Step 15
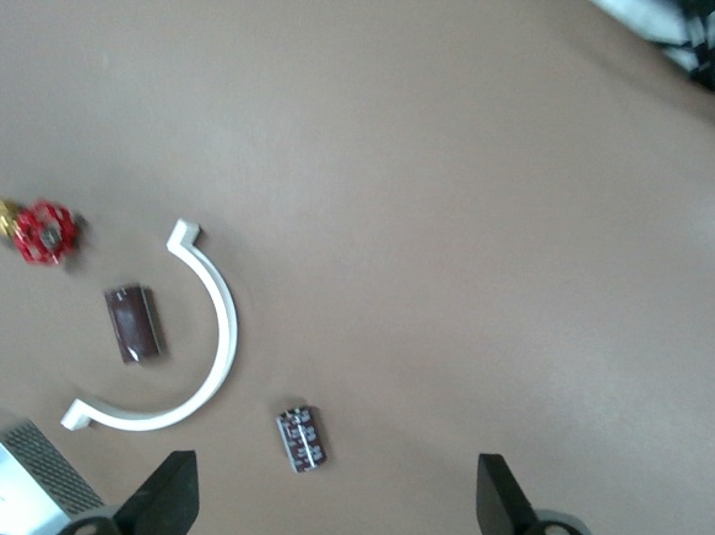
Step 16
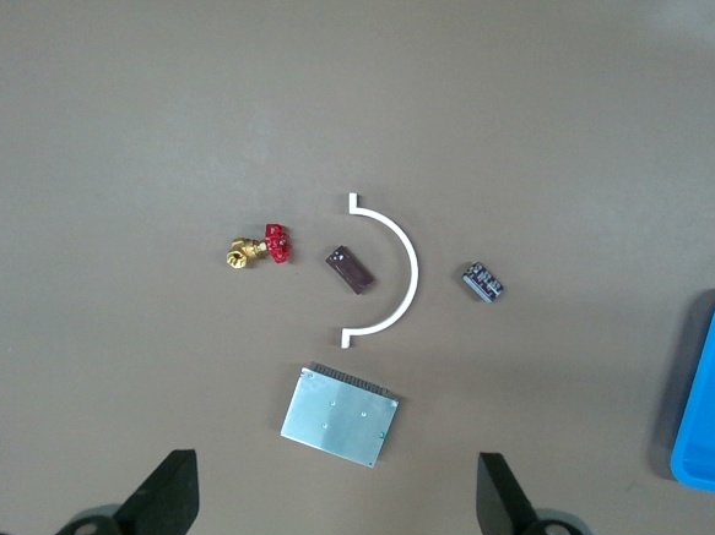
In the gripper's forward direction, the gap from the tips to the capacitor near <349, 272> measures 17.4 inches.
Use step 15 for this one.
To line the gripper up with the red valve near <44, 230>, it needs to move 9.5 inches left.
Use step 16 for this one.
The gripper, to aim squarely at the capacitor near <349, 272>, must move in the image up.
